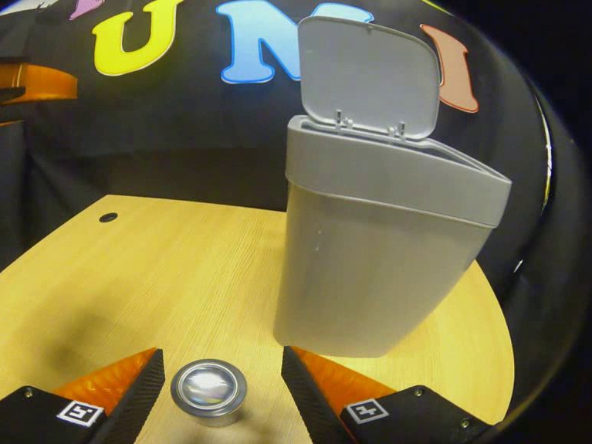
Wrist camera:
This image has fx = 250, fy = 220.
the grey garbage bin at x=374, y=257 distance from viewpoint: 19.4 centimetres
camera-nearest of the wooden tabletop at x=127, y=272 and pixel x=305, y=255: Pixel x=305, y=255
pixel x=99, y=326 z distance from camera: 25.2 centimetres
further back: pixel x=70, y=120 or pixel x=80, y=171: Pixel x=80, y=171
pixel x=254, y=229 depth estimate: 54.2 centimetres
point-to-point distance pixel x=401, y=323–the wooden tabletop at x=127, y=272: 45.1 centimetres
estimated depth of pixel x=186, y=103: 46.7 centimetres
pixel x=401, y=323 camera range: 24.6 centimetres
